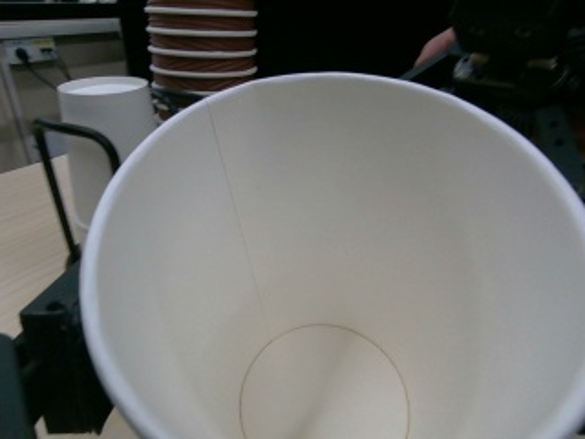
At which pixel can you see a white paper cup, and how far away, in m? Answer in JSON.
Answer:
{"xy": [350, 247], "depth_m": 0.133}

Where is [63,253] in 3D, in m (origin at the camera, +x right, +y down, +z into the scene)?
(-0.197, 0.029, 0.333)

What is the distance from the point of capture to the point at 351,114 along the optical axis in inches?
3.93

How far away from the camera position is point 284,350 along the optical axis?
6.17 inches

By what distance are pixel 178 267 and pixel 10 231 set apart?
1.162ft

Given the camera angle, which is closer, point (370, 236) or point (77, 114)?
point (370, 236)

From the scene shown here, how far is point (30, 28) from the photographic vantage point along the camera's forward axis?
4.124 feet

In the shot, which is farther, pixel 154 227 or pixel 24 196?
pixel 24 196

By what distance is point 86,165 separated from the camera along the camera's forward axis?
9.68 inches

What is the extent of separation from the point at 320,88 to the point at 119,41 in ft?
5.559

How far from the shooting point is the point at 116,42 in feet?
4.925

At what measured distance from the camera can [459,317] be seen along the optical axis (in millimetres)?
100

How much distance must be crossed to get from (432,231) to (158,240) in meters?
0.068

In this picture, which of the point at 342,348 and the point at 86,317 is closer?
the point at 86,317

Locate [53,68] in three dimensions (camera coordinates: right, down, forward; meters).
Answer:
(-0.851, -0.538, 1.378)

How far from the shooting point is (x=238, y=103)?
0.095m

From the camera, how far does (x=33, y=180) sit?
0.452 m
